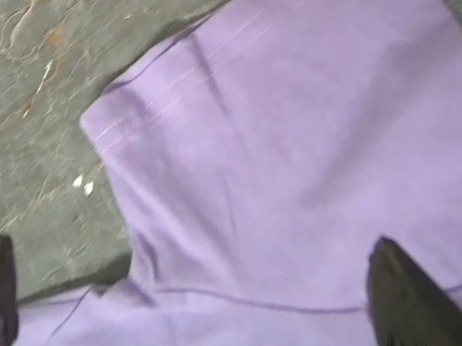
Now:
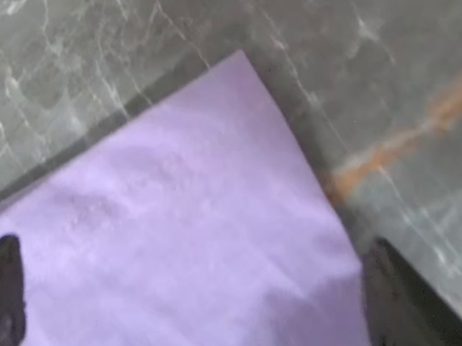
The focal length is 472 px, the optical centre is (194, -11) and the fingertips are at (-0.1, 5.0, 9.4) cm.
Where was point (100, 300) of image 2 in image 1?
[276, 63]
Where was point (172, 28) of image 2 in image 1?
out of view
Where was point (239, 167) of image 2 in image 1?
out of view
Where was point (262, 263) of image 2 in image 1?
[384, 28]
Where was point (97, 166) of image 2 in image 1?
out of view
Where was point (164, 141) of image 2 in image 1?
out of view
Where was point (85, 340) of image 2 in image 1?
[266, 89]
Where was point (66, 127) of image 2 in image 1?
out of view
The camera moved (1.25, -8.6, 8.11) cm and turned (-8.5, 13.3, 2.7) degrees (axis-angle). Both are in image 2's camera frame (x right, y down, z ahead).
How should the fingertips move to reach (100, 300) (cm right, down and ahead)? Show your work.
In image 1: (276, 63)
Lens distortion: small
Without the rotation = (276, 63) rotated by (8.5, -13.3, -2.7) degrees = (167, -10)
Parallax in y = -10 - 300 = -310 px
Pixels from centre = -10 - (-11) = 1 px
Depth = (focal length * move down - pixels from centre * move ahead) / parallax = (472 * (-8.6) - 1 * 8.11) / (-310) = (-4059.2 - 8.11) / (-310) = -4067.31 / (-310) = 13.1 cm
Right of the camera ~ -2.6 cm
Down from the camera ~ 8.1 cm
From the fingertips = (right, down, depth) - fingertips = (-2.6, 8.1, 13.1) - (-0.1, 5.0, 9.4) = (-2.5, 3.1, 3.7) cm
If I closed now, would that point be between the fingertips? no
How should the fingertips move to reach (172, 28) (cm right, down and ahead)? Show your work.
In image 1: out of view, so can't triangulate
Depth ~ 13.0 cm
Right of the camera = (x - centre x) * depth / focal length = (172 - 194) * 13.0 / 472 = -0.6 cm
Down from the camera = (y - centre y) * depth / focal length = (28 - (-11)) * 13.0 / 472 = 1.1 cm
From the fingertips = (right, down, depth) - fingertips = (-0.6, 1.1, 13.0) - (-0.1, 5.0, 9.4) = (-0.5, -3.9, 3.6) cm
If I closed now, would that point be between the fingertips? no
